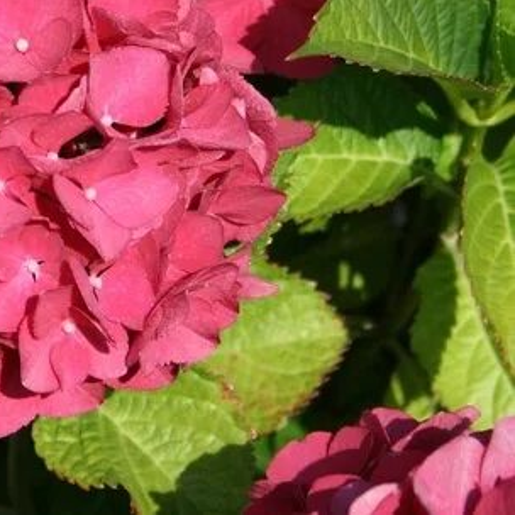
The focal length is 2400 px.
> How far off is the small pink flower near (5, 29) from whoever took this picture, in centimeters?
Around 61.7 centimeters.
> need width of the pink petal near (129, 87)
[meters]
Around 0.022 meters.
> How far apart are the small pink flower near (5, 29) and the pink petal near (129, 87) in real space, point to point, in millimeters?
Around 36 millimeters.
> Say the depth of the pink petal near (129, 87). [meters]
Around 0.606 meters.
